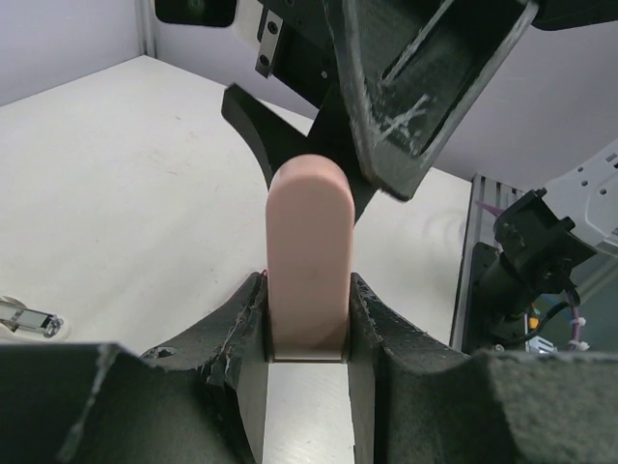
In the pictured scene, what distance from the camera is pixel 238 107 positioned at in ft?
0.662

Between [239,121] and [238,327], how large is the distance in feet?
0.474

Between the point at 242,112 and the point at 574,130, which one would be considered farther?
the point at 574,130

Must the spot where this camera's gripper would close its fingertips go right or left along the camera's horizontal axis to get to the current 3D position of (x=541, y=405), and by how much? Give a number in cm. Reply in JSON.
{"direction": "right", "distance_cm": 1.9}

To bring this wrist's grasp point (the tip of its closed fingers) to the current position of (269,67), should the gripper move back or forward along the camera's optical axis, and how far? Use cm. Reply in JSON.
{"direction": "forward", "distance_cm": 4.9}

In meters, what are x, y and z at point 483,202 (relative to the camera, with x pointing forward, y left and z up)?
(0.638, -0.294, 0.056)

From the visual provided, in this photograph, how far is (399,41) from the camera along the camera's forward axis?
116 millimetres

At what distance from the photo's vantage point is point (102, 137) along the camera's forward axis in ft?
1.815

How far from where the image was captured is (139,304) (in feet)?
1.231

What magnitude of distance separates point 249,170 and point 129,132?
0.637 ft

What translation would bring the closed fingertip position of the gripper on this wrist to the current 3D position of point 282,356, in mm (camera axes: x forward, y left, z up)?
(-34, 8, -19)

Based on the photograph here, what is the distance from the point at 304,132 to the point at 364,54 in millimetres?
587

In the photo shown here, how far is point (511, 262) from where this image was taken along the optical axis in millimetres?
405

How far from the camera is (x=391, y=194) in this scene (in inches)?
4.00

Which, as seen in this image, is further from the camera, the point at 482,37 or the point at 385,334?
the point at 482,37

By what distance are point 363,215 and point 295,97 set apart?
0.317 m

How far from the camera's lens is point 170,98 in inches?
26.47

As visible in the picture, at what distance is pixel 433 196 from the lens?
62.2cm

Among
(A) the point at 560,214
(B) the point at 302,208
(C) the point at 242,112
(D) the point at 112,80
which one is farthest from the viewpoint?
(D) the point at 112,80

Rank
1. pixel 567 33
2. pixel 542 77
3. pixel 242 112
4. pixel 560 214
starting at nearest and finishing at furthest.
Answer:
1. pixel 242 112
2. pixel 560 214
3. pixel 567 33
4. pixel 542 77

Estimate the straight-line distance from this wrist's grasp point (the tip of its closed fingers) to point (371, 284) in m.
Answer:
0.321

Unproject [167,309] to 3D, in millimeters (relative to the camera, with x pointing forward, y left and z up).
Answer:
(378, 142, -74)

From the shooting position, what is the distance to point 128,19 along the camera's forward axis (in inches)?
28.81

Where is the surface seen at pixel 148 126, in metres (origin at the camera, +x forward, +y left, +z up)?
(0.597, 0.256, 0.174)

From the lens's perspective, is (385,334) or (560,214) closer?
(385,334)

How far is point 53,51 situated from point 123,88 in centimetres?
11.1

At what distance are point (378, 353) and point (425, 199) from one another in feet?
1.869
